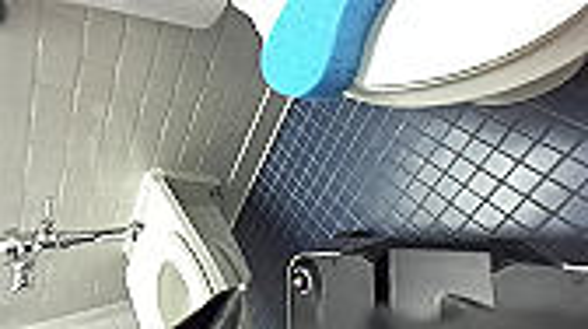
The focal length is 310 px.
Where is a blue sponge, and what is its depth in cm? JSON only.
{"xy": [313, 47], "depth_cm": 35.3}
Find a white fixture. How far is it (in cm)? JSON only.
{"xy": [187, 264], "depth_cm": 74.7}
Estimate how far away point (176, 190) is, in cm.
105.5
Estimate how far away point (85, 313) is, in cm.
130.2
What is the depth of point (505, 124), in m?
0.655
